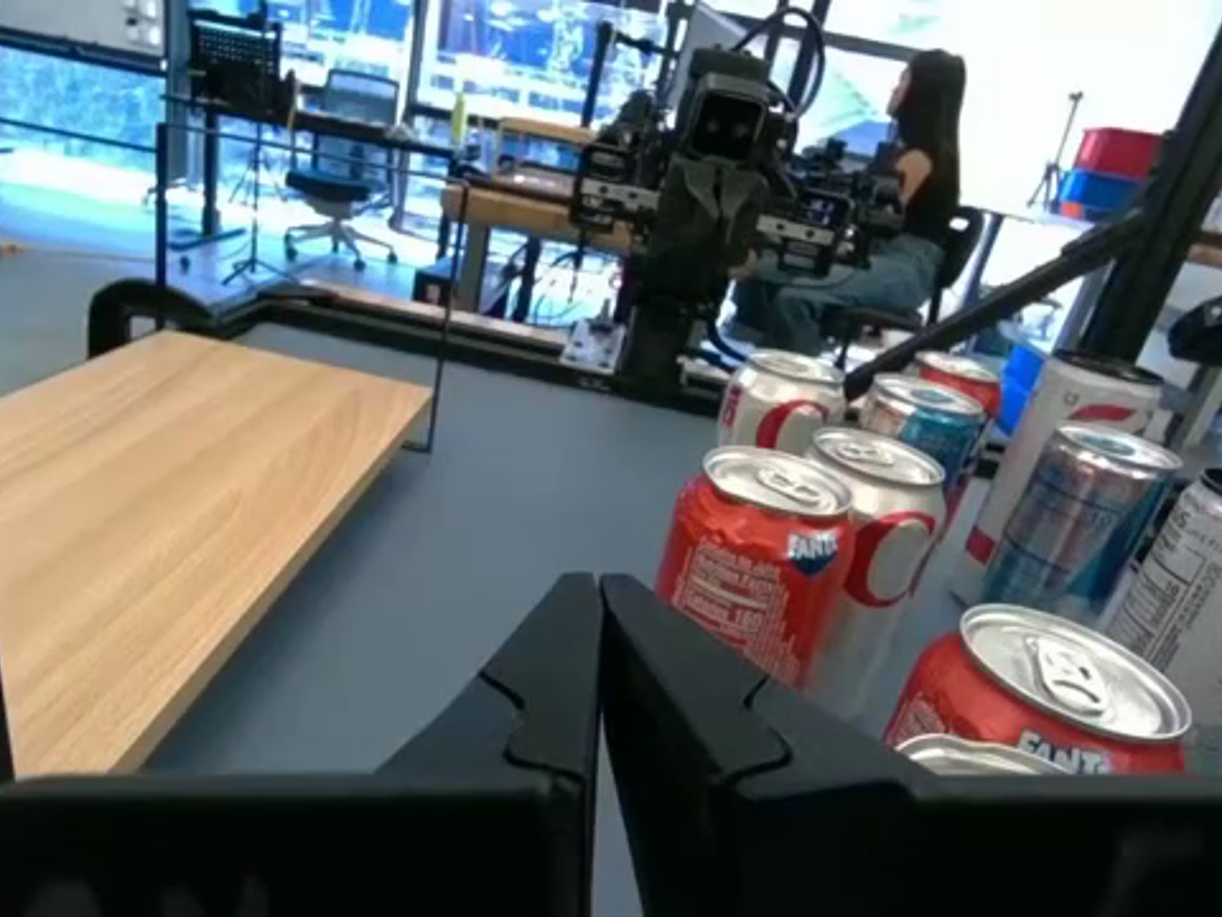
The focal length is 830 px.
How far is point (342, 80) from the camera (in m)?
4.14
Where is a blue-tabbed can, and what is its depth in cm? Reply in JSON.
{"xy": [1103, 472], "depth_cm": 36.6}
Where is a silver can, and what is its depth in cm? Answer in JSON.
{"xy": [785, 398], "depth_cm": 43.6}
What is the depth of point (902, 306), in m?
2.75
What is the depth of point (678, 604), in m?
0.30
